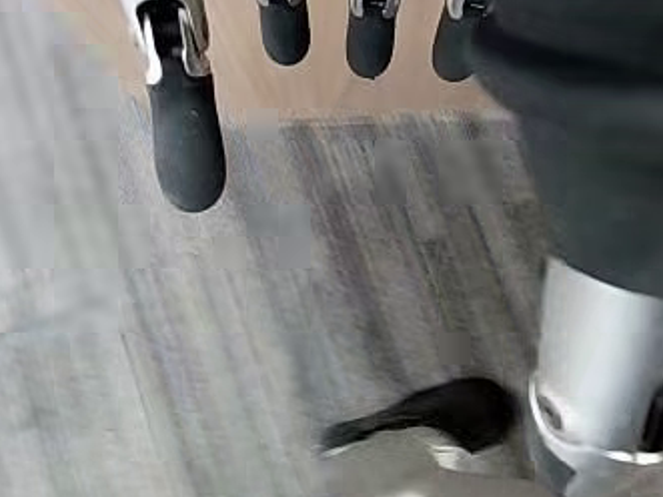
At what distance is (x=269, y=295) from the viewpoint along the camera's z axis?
60.2 centimetres

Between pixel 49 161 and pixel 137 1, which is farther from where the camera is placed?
pixel 49 161

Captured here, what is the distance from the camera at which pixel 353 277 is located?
0.60m

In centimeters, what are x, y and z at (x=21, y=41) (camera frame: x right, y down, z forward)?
(-32.3, -21.7, 63.7)

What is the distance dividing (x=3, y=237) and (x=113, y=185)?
119 mm

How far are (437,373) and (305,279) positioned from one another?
0.15m

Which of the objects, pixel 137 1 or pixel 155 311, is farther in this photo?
pixel 155 311

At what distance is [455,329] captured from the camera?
0.59m

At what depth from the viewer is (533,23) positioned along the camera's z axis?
5.9 cm

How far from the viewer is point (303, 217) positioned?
0.61 metres

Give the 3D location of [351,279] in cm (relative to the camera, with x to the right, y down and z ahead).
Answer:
(1.9, 2.9, 60.0)

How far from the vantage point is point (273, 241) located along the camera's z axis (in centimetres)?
60.7

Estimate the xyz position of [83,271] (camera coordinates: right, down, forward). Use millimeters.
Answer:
(-243, 21, 612)

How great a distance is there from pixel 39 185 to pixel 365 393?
0.38 metres

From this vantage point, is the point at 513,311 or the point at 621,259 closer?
the point at 621,259

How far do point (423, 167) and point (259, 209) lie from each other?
16.6 cm

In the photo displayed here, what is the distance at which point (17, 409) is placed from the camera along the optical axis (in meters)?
0.60

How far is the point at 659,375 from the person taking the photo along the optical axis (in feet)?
0.26

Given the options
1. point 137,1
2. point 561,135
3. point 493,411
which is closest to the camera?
point 561,135

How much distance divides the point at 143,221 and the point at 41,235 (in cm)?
10.2

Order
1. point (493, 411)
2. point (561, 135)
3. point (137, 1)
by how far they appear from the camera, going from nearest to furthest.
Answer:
point (561, 135)
point (137, 1)
point (493, 411)

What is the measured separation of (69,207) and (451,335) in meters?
0.39

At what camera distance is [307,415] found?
59.0 centimetres
